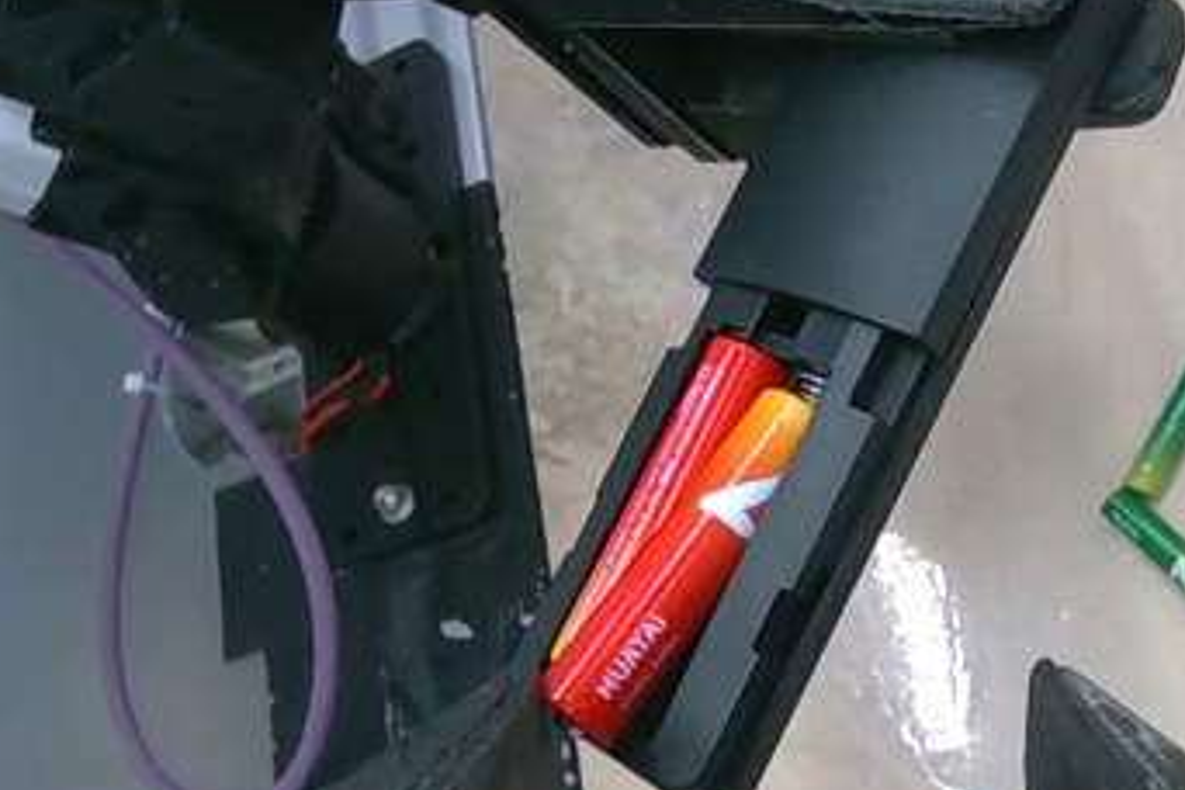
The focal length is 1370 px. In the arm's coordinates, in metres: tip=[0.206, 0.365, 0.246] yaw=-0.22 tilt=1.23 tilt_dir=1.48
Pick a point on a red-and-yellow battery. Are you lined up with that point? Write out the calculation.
Red-and-yellow battery: pixel (670, 594)
Going straight down, the gripper lands at: (787, 694)
Error right in the picture: about -0.010 m
Error up in the picture: about 0.010 m
Picture right, in the arm's axes = (cos(yaw), sin(yaw)) = (cos(-0.22), sin(-0.22)) = (0.976, -0.218)
Picture up, in the arm's axes = (-sin(yaw), cos(yaw)) = (0.218, 0.976)
Move = error right * picture right + error up * picture up = -0.010 * (0.976, -0.218) + 0.010 * (0.218, 0.976) = (-0.008, 0.012) m
Goal = tip + move = (0.206, 0.365) + (-0.008, 0.012) = (0.198, 0.377) m
Length of the move = sqrt((-0.008)^2 + 0.012^2) = 0.014 m
Lined up (within 0.02 m)? 0.014 < 0.02, so yes
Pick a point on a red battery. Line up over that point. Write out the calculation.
Red battery: pixel (729, 372)
Going straight down, the gripper lands at: (787, 694)
Error right in the picture: about -0.004 m
Error up in the picture: about 0.035 m
Picture right, in the arm's axes = (cos(yaw), sin(yaw)) = (cos(-0.22), sin(-0.22)) = (0.976, -0.218)
Picture up, in the arm's axes = (-sin(yaw), cos(yaw)) = (0.218, 0.976)
Move = error right * picture right + error up * picture up = -0.004 * (0.976, -0.218) + 0.035 * (0.218, 0.976) = (0.004, 0.035) m
Goal = tip + move = (0.206, 0.365) + (0.004, 0.035) = (0.210, 0.400) m
Length of the move = sqrt(0.004^2 + 0.035^2) = 0.035 m
Already lined up (within 0.02 m)? 0.035 >= 0.02, so no
